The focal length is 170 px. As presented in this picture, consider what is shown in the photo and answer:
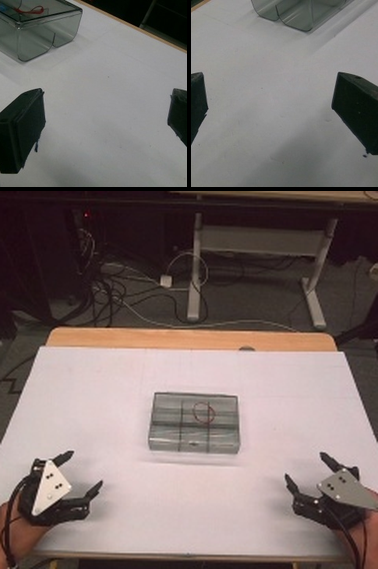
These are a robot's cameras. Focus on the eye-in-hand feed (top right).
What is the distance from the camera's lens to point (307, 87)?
15.7 centimetres

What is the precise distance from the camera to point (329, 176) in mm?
109

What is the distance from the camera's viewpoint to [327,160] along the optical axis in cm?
11.5

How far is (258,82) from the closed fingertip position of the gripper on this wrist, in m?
0.07

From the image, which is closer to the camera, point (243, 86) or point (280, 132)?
point (280, 132)

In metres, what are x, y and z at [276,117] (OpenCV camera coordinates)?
(-0.007, 0.021, 0.143)

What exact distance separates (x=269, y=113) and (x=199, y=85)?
70mm

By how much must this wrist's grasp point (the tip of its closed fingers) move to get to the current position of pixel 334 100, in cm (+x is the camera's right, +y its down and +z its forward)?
(4.1, 0.8, 0.2)

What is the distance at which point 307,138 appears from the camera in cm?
12.8

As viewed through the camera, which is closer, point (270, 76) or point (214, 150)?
point (214, 150)

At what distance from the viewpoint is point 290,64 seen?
0.593 ft

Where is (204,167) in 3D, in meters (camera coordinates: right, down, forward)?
(-0.063, 0.058, 0.125)

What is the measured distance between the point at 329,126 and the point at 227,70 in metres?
0.13

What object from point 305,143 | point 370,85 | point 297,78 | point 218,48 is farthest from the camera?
point 218,48

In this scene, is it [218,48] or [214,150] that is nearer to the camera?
[214,150]

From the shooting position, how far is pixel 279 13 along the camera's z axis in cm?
22.8

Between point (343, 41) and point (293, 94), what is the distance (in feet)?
0.27

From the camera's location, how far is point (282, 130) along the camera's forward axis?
0.442 feet

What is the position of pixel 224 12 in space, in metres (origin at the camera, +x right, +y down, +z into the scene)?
(-0.114, -0.154, 0.310)

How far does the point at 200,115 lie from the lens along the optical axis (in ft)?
0.30

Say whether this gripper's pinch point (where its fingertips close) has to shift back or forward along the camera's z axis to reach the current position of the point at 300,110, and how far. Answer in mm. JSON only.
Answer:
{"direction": "forward", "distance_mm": 36}

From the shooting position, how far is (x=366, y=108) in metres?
0.09

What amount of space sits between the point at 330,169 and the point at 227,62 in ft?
0.54

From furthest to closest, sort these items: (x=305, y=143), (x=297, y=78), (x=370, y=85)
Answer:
1. (x=297, y=78)
2. (x=305, y=143)
3. (x=370, y=85)

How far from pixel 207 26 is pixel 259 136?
0.25m

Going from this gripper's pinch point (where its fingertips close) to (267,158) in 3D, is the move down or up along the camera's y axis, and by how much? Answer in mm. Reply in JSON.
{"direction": "down", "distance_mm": 52}
